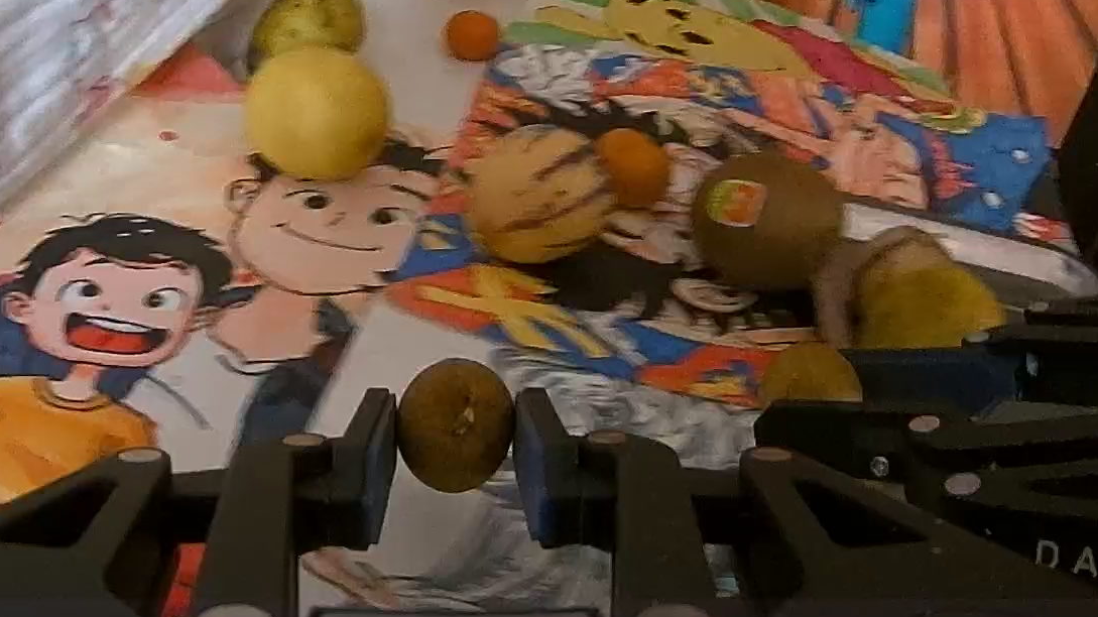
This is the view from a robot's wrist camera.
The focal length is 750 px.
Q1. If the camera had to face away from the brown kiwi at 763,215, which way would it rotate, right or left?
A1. left

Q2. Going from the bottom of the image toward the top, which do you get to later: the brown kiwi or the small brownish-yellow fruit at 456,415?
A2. the brown kiwi

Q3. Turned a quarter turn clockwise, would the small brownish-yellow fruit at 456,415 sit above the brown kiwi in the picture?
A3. yes

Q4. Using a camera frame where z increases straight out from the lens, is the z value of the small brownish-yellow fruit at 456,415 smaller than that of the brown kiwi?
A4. yes

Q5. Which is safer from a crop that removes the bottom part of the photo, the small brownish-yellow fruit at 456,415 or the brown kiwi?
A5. the brown kiwi

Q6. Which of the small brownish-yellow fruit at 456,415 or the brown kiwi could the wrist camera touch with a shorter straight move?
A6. the small brownish-yellow fruit

